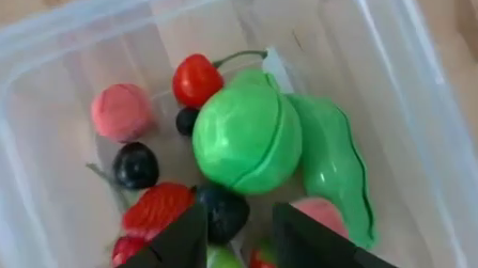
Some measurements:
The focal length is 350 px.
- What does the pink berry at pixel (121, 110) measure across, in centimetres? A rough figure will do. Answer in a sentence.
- The pink berry at pixel (121, 110) has a width of 3 centimetres.
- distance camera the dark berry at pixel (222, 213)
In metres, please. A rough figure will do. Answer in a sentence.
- The estimated depth of the dark berry at pixel (222, 213) from the camera is 0.16 metres.
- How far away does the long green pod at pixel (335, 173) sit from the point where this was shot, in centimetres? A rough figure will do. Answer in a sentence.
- Measured from the camera, the long green pod at pixel (335, 173) is 15 centimetres away.
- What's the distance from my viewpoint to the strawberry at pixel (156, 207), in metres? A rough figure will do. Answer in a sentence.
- The estimated depth of the strawberry at pixel (156, 207) from the camera is 0.16 metres.
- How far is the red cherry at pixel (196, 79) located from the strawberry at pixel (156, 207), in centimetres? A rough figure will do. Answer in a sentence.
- The red cherry at pixel (196, 79) and the strawberry at pixel (156, 207) sit about 6 centimetres from each other.
